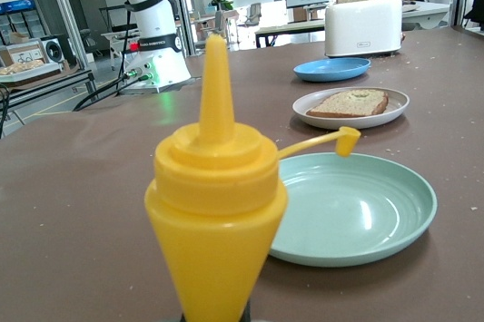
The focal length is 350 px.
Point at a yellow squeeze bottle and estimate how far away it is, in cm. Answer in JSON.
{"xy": [216, 199], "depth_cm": 9.0}
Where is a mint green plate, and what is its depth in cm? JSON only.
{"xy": [359, 208], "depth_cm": 36.0}
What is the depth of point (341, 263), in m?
0.27
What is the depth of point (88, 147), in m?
0.67
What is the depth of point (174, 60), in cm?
107.2
